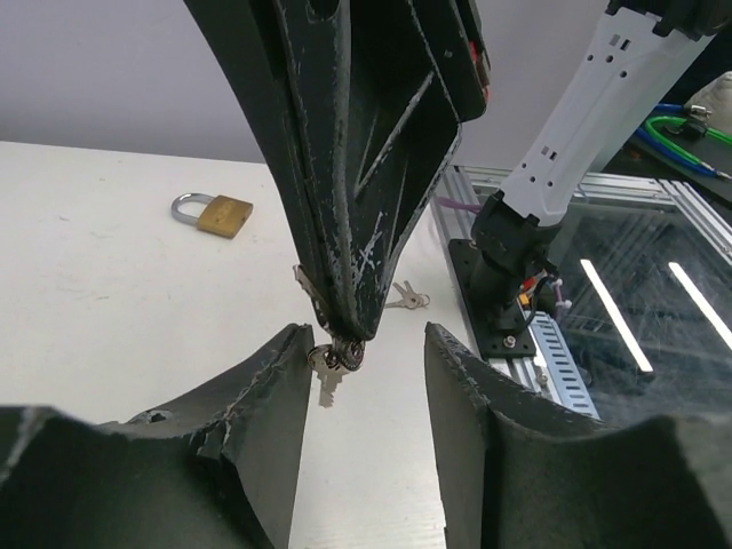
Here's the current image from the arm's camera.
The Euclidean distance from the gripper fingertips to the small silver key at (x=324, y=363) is 3 centimeters.
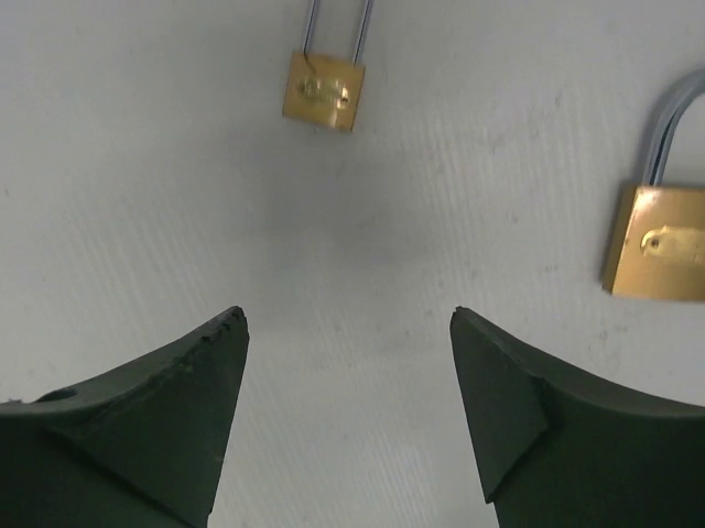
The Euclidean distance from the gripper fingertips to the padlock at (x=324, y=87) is 9 centimeters.
